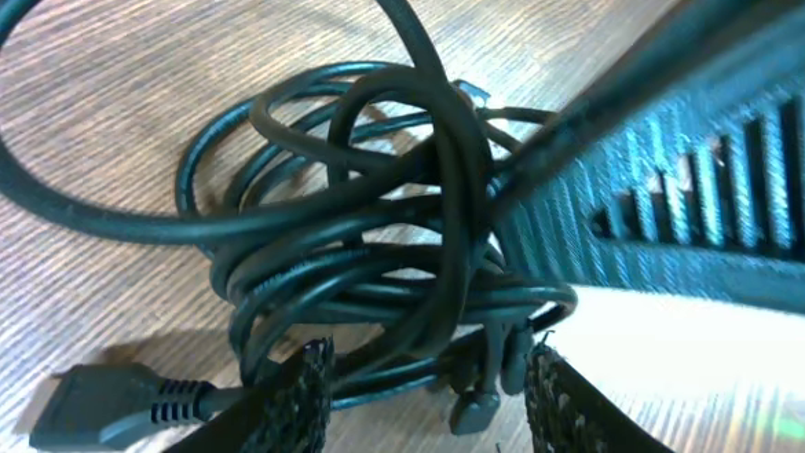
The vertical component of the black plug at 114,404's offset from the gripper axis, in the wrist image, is 0.9 inches down.
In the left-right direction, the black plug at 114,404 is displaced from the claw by 3.2 inches left.
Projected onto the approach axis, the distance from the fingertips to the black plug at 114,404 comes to 0.3 inches.
